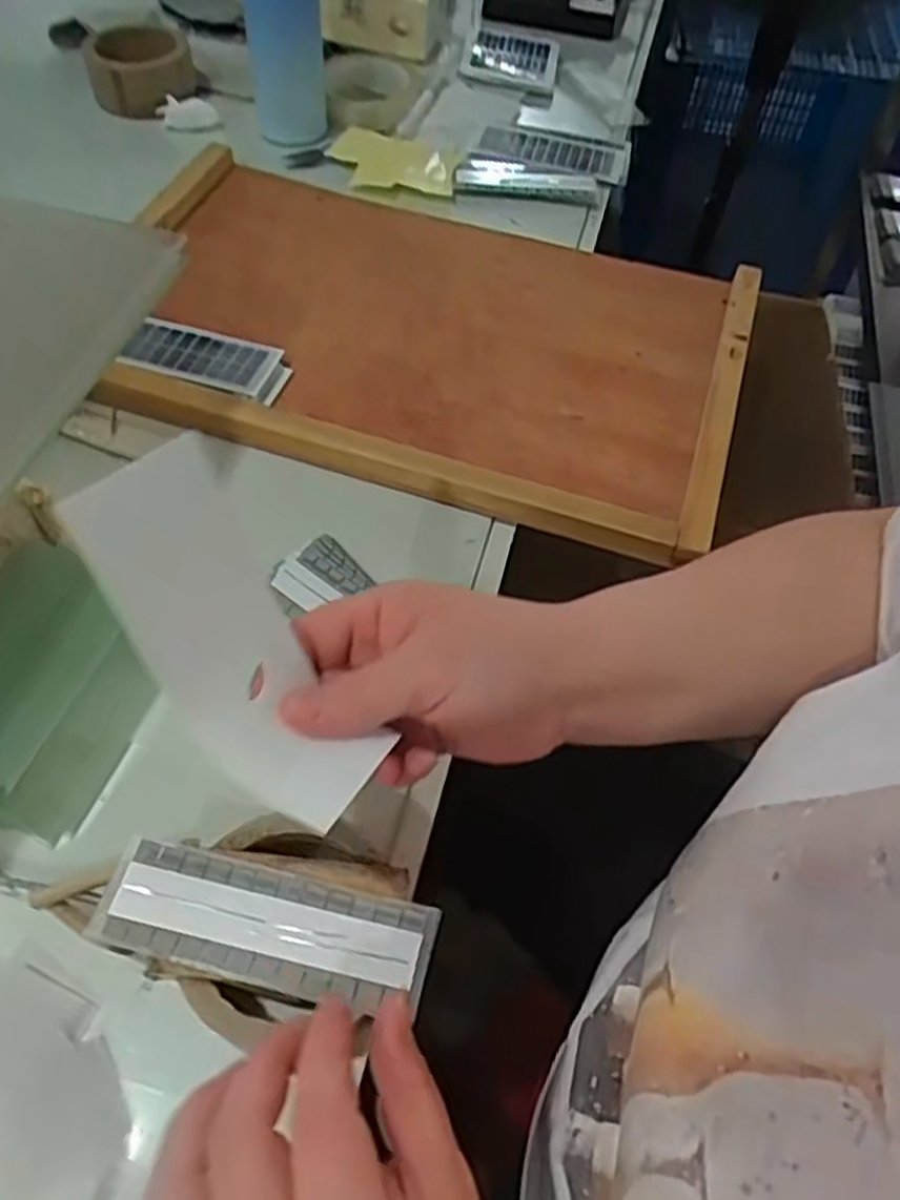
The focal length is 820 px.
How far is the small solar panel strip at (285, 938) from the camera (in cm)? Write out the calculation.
Opposite edges: (107, 888), (426, 974)
Physical size ≈ 13.6 cm
Apparent size = √((426 - 107)² + (974 - 888)²) = 330 px
Depth = focal length × physical size / apparent size = 820 × 13.6 / 330 = 33.8 cm
